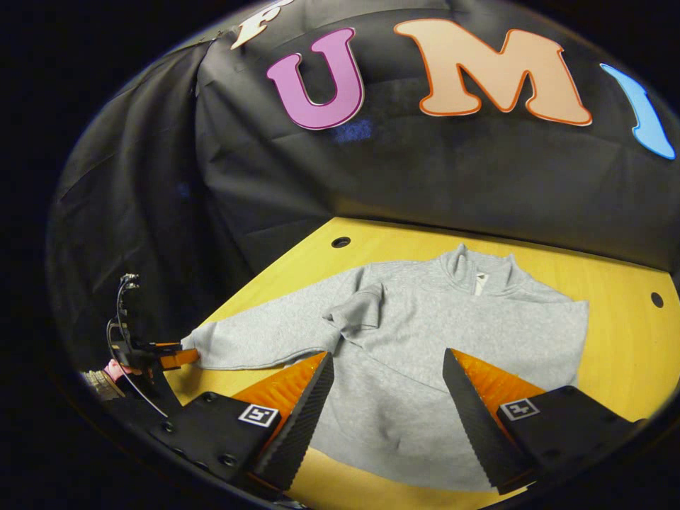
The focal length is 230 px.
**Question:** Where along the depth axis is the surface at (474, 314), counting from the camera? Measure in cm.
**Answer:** about 30.4 centimeters

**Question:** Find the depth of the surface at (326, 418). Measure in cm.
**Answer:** about 21.2 centimeters

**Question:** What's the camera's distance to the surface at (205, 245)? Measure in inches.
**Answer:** about 32.5 inches

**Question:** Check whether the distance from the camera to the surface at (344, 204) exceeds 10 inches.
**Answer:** yes

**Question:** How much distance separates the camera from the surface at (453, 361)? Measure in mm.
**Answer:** about 114 millimeters

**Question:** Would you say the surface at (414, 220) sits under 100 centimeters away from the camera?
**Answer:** yes

